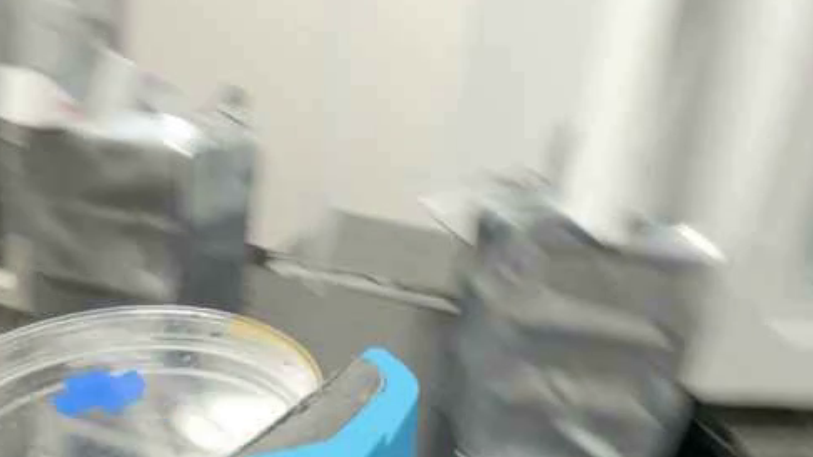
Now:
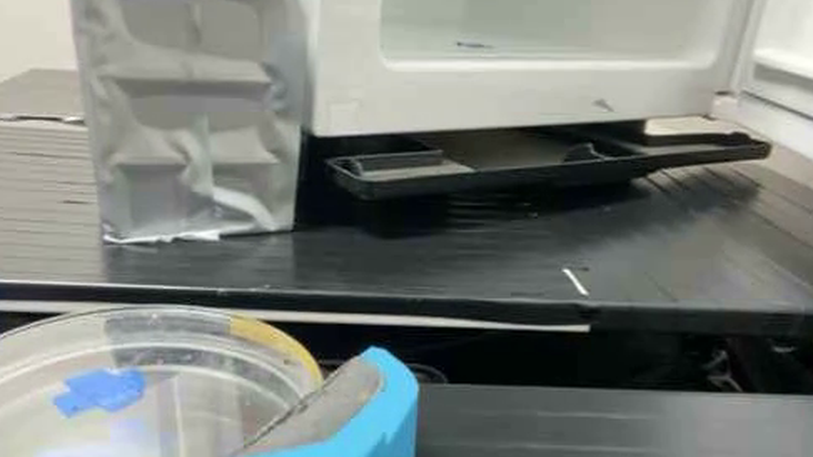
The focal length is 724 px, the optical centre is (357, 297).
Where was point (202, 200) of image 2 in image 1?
[562, 441]
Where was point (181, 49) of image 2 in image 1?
[586, 303]
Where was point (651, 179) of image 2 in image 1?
out of view
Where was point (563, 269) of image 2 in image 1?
out of view
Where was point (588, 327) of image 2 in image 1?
out of view
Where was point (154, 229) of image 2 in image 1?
out of view
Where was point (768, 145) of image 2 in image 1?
out of view
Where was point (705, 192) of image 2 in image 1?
out of view
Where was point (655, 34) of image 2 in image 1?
out of view
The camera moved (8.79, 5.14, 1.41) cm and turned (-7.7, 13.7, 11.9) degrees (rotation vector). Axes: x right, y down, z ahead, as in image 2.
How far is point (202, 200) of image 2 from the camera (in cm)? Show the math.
Same point in image 1: (562, 441)
Lens distortion: small
Corrected for the turn = (562, 441) rotated by (7.7, -13.7, -11.9) degrees = (397, 313)
Shift in x = 397 - 202 = 195 px
Pixels from centre = 397 - 357 = 40 px
Depth = (focal length · move right - pixels from centre · move ahead) / shift = (724 · 8.79 - 40 · 1.41) / 195 = (6363.96 - 56.4) / 195 = 6307.56 / 195 = 32.3 cm
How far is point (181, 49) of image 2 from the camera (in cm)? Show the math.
Same point in image 1: (586, 303)
Lens distortion: small
Corrected for the turn = (586, 303) rotated by (7.7, -13.7, -11.9) degrees = (395, 179)
Shift in x = 395 - 181 = 214 px
Pixels from centre = 395 - 357 = 38 px
Depth = (focal length · move right - pixels from centre · move ahead) / shift = (724 · 8.79 - 38 · 1.41) / 214 = (6363.96 - 53.58) / 214 = 6310.38 / 214 = 29.5 cm
